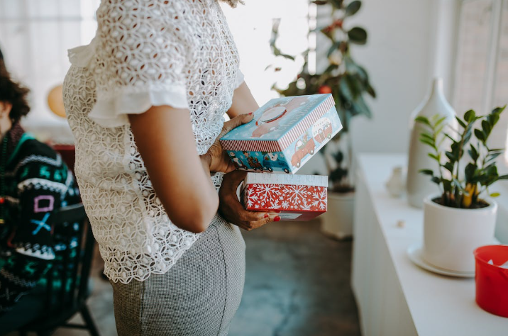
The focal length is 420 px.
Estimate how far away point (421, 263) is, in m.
1.084
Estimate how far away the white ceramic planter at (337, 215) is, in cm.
320.1
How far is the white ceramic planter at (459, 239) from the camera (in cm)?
100.1
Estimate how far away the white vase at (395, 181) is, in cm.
171.3
